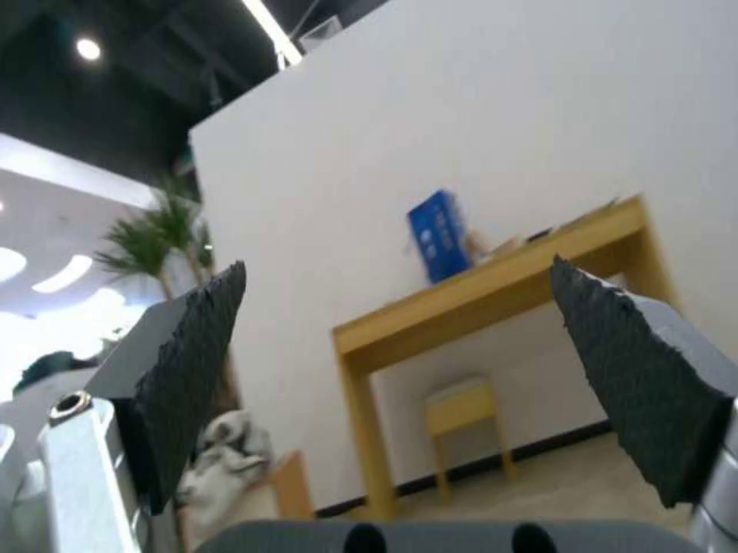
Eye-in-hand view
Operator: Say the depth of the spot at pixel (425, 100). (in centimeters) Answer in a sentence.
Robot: The range from the camera to the spot at pixel (425, 100) is 209 cm.
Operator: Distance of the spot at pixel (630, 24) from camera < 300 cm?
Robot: Yes
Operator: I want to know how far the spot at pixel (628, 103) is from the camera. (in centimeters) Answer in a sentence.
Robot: Seen from the camera, the spot at pixel (628, 103) lies at a depth of 187 cm.
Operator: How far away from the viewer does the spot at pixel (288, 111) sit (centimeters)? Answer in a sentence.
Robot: The spot at pixel (288, 111) appears at a camera distance of 228 cm.
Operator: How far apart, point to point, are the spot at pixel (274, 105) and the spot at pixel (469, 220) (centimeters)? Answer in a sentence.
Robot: The distance separating the spot at pixel (274, 105) and the spot at pixel (469, 220) is roughly 129 cm.
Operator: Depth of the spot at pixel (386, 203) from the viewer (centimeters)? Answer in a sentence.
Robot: Along the camera's viewing axis, the spot at pixel (386, 203) is 211 cm out.
